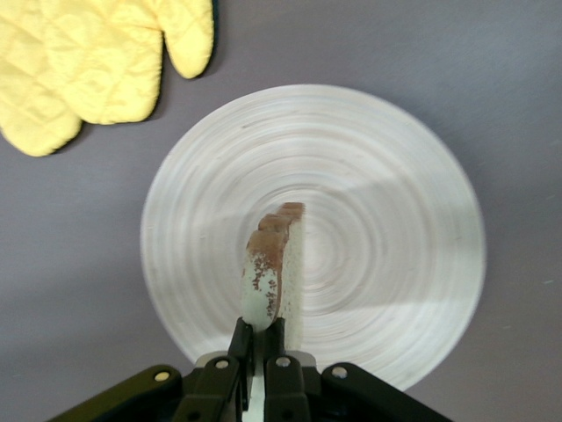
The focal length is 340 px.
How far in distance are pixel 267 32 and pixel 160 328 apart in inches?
12.97

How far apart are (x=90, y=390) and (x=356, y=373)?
439mm

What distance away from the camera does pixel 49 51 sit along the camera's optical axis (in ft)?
1.013

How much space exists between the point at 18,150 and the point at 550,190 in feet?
1.731

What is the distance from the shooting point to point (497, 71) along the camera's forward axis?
284 millimetres

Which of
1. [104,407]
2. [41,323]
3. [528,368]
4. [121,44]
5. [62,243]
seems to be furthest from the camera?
[41,323]

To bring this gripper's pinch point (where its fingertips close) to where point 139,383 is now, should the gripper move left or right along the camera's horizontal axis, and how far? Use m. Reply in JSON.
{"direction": "left", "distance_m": 0.034}

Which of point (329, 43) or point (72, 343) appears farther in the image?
point (72, 343)

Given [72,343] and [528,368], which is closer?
[528,368]

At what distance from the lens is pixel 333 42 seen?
299 millimetres

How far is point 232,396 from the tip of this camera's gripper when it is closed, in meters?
0.060

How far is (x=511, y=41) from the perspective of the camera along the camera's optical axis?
27.8 centimetres

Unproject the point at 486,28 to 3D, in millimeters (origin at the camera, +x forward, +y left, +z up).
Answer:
(279, -168, 152)

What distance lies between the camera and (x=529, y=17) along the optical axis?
273mm

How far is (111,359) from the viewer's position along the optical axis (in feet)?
1.330

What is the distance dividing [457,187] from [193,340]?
27.8cm

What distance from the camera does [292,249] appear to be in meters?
0.198

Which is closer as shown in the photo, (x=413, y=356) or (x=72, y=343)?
(x=413, y=356)

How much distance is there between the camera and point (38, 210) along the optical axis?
37.4cm

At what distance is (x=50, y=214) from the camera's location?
14.69 inches

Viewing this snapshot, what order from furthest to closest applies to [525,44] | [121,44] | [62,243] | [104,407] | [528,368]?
[62,243], [528,368], [121,44], [525,44], [104,407]

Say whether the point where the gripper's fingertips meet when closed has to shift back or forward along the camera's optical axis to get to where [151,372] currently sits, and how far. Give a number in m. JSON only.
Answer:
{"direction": "back", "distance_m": 0.054}

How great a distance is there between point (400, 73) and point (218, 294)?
26.8 cm

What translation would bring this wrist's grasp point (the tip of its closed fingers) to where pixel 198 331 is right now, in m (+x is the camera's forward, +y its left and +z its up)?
(0.173, 0.073, -0.059)

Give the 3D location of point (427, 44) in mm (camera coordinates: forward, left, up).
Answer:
(288, -123, 143)

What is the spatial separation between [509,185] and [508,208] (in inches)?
0.83

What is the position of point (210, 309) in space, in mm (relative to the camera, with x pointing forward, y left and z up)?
(339, 73, -97)
